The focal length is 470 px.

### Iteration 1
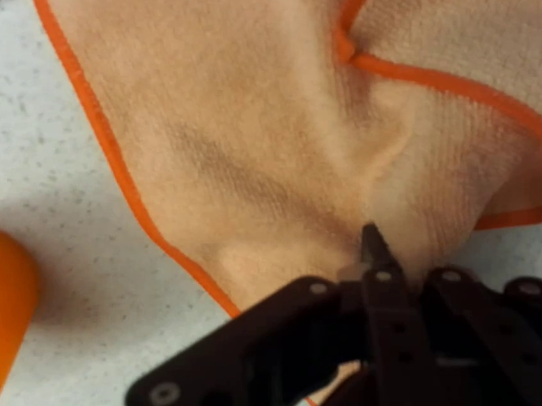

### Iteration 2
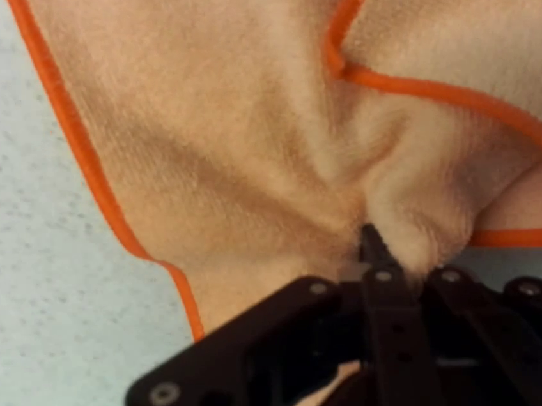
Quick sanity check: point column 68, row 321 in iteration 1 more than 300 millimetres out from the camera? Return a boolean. False
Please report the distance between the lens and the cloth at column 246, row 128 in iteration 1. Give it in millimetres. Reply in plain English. In camera coordinates, the cloth at column 246, row 128 in iteration 1 has a depth of 156 millimetres.
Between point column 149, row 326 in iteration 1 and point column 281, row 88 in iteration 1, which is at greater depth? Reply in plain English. Out of point column 149, row 326 in iteration 1 and point column 281, row 88 in iteration 1, the one further from the camera is point column 149, row 326 in iteration 1.
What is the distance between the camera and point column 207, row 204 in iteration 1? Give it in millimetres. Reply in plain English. Point column 207, row 204 in iteration 1 has a depth from the camera of 162 millimetres.
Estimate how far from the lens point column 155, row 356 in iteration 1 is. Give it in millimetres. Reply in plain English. The camera depth at point column 155, row 356 in iteration 1 is 235 millimetres.
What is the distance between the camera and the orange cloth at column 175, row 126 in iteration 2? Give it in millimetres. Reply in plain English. Measured from the camera, the orange cloth at column 175, row 126 in iteration 2 is 153 millimetres away.
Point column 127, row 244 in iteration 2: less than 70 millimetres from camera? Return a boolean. False
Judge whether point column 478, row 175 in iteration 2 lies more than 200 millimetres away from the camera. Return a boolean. False
